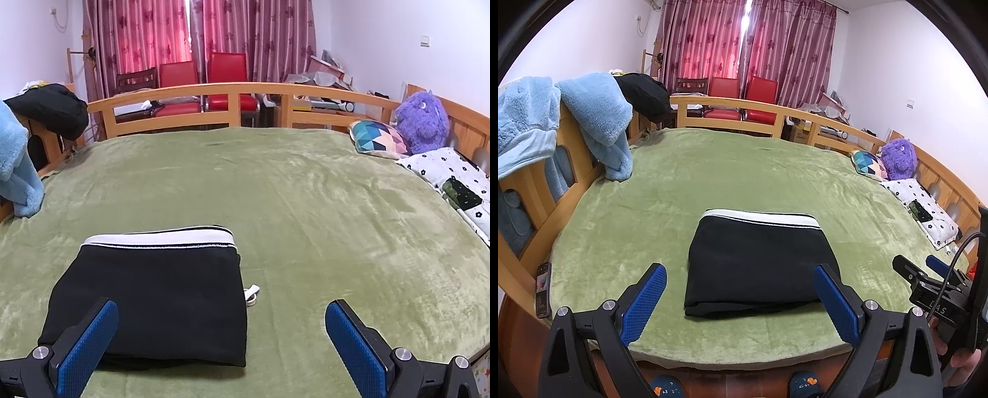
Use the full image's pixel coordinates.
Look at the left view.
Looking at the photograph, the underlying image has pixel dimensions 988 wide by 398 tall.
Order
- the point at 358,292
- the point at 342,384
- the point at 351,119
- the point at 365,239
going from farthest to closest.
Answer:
the point at 351,119 > the point at 365,239 > the point at 358,292 > the point at 342,384

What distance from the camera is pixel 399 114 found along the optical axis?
3.839ft

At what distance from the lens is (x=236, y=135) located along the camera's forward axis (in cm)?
112.1

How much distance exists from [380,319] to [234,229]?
0.362 meters

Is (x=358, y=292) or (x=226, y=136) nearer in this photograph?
(x=358, y=292)

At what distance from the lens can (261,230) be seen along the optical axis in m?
0.552

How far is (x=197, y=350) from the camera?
0.256 meters

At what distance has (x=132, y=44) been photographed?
1.932 metres

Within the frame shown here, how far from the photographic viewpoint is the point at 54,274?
1.304 feet

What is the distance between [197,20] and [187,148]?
180.6cm

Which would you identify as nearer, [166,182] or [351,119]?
[166,182]

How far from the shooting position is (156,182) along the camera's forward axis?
0.754m

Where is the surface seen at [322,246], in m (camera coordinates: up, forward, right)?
(-0.098, 0.506, 0.167)

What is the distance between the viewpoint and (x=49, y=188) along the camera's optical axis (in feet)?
2.474

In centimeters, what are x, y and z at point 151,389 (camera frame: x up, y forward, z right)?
(-25.1, 23.6, -12.0)

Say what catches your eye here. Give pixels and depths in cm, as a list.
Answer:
- purple plush toy [421, 122]: 101.6 cm
- pants [157, 298]: 31.5 cm

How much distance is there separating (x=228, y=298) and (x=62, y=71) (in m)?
2.364

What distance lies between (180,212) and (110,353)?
16.11 inches
